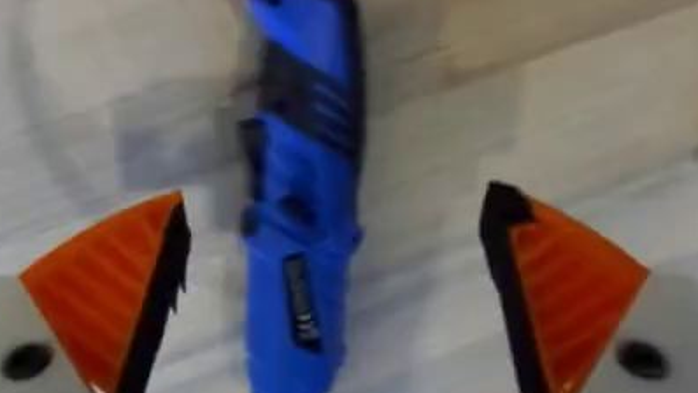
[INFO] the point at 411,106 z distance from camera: 0.31m.
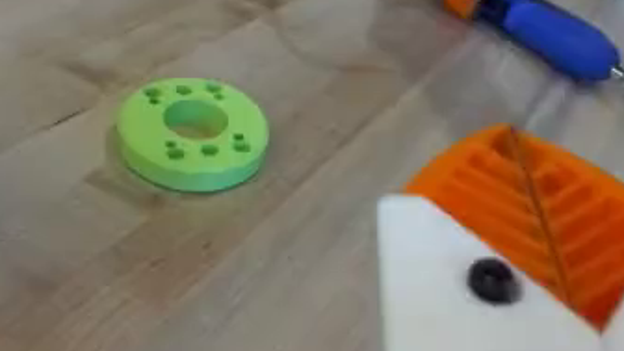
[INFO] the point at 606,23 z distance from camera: 0.69m.
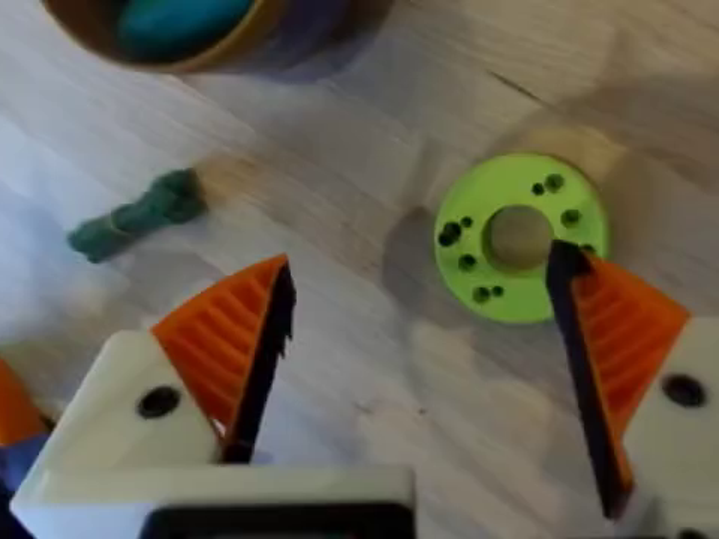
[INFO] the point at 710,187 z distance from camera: 0.26m.
